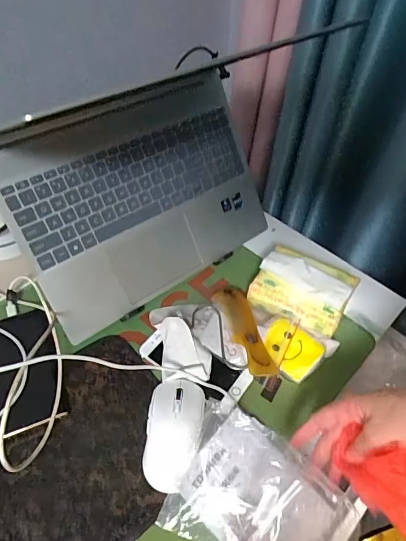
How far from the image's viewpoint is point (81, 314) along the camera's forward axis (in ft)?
1.66

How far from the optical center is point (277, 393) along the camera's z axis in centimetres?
48.5

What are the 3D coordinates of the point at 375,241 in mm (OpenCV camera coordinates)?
(307, -52, 717)

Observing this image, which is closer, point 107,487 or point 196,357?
point 107,487

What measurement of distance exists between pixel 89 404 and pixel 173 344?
117mm

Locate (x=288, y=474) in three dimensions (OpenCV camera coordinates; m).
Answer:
(0.074, 0.178, 0.352)

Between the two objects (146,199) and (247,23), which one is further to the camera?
(247,23)

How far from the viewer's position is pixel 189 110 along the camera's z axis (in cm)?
56.9

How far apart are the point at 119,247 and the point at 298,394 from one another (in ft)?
0.96

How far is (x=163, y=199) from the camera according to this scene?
0.56 metres

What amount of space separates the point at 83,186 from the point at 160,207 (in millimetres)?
107

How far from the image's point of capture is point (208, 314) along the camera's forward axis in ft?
1.79

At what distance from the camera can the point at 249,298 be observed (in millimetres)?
552

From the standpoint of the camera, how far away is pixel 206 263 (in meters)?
0.61

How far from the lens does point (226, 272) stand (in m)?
0.60

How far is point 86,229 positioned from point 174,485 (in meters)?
0.30

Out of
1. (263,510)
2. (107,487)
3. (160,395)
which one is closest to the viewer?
(263,510)

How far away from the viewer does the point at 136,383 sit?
0.48m

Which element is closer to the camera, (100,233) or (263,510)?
(263,510)

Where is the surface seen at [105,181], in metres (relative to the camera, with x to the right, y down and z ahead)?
(-0.123, -0.113, 0.511)

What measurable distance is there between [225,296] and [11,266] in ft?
1.03

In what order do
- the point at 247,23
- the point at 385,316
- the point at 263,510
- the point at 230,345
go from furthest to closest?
the point at 247,23 → the point at 385,316 → the point at 230,345 → the point at 263,510

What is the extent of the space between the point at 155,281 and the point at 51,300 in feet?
0.46
